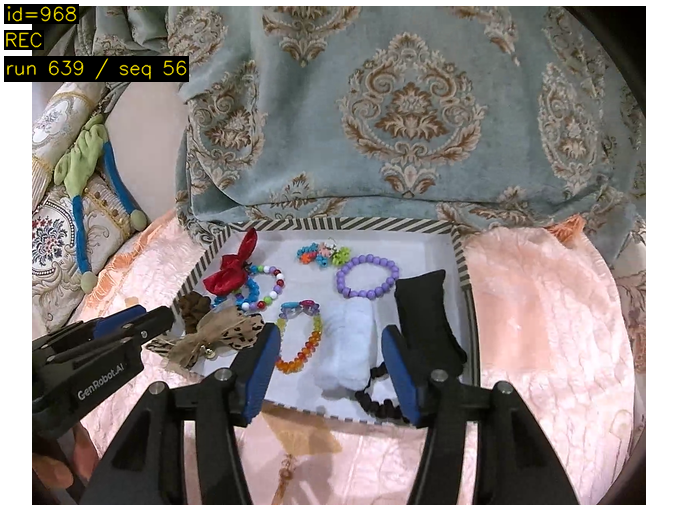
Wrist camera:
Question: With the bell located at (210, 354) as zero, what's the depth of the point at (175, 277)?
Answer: About 4.9 inches

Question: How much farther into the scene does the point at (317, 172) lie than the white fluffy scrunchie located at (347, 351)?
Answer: About 6.5 inches

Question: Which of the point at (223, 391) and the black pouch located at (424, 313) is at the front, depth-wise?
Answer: The point at (223, 391)

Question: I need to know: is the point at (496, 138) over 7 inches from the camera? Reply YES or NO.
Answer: YES

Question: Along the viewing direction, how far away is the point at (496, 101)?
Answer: About 7.8 inches

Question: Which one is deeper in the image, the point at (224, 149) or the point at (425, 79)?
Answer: The point at (224, 149)

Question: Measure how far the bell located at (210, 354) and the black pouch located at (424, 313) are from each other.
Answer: About 8.6 inches

